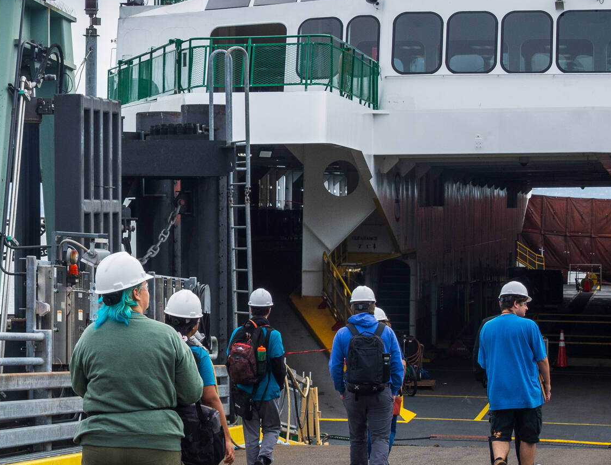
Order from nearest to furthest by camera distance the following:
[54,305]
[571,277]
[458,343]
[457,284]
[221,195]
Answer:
1. [54,305]
2. [221,195]
3. [458,343]
4. [457,284]
5. [571,277]

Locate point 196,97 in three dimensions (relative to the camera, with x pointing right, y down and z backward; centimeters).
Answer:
(-170, -211, -1890)

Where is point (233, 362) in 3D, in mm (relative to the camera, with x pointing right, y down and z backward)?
(-537, 975, -9194)

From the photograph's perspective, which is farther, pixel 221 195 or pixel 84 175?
pixel 221 195

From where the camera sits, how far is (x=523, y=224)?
50.2 meters

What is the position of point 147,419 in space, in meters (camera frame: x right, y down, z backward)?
(-0.61, 0.72, -4.74)

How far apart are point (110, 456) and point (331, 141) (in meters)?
13.4

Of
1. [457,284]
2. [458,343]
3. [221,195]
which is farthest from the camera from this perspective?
[457,284]

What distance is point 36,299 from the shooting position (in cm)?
1060

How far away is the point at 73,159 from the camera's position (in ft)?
40.3

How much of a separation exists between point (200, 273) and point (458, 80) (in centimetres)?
635

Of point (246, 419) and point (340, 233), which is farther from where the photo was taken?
point (340, 233)

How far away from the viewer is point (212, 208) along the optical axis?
1620 cm

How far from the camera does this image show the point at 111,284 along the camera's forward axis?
4849 millimetres

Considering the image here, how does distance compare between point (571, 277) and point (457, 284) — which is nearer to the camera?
point (457, 284)

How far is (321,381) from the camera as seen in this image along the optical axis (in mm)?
19607

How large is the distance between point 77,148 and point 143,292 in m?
7.53

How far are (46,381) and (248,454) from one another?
68.3 inches

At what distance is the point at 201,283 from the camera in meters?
16.4

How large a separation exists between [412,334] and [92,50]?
8.77 meters

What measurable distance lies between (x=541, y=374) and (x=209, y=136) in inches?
329

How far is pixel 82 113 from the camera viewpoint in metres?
12.3

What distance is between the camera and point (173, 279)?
46.7ft
